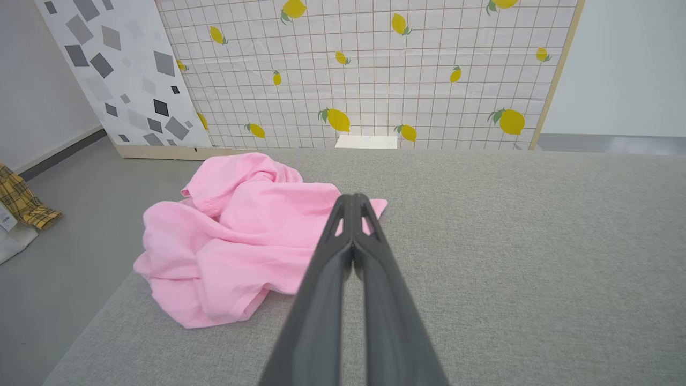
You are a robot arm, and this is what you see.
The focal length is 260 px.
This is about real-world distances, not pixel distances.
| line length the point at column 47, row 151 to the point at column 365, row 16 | 1.694 metres |
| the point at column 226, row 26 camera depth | 0.815 metres |
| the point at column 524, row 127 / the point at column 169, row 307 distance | 1.020 metres |
